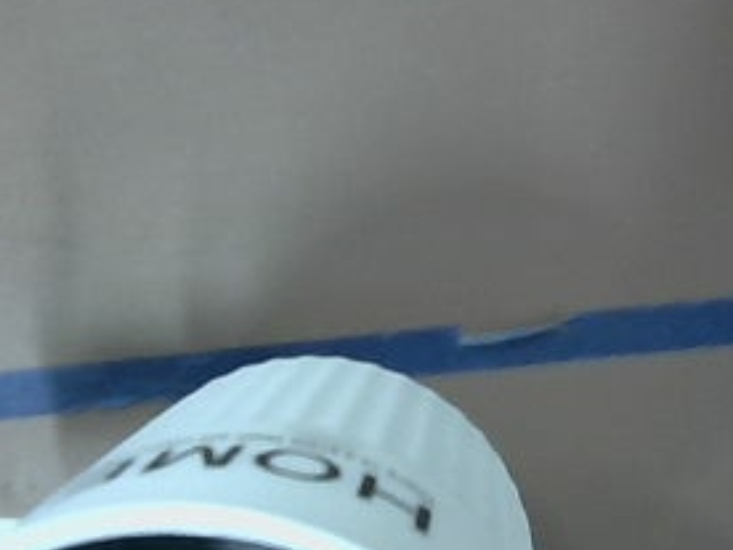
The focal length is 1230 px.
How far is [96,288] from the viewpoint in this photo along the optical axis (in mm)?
245

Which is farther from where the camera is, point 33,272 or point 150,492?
point 33,272

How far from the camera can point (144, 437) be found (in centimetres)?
17.0

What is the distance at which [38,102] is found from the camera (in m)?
0.238

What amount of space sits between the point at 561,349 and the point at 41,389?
104mm

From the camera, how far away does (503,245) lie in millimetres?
237

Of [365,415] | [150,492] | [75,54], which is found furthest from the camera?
[75,54]

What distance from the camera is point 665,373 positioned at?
0.239 meters

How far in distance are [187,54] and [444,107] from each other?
0.049 metres

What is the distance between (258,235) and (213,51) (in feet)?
0.116

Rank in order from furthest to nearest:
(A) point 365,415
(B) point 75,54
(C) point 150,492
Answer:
(B) point 75,54 > (A) point 365,415 > (C) point 150,492

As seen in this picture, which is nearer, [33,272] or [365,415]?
[365,415]

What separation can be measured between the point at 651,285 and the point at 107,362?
0.355 ft

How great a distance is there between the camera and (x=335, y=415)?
0.594ft

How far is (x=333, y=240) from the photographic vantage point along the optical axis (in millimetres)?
239

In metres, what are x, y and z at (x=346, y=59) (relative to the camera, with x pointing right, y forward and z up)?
(-0.004, 0.232, 0.040)

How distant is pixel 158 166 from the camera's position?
239 millimetres

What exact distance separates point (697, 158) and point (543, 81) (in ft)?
0.107

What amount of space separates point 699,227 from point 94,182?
4.57 inches

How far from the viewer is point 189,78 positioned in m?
0.235

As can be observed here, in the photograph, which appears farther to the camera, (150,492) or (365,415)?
(365,415)

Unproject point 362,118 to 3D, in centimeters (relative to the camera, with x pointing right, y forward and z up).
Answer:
(-0.1, 23.4, 2.9)

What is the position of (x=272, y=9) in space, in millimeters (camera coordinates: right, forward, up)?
(-17, 231, 49)
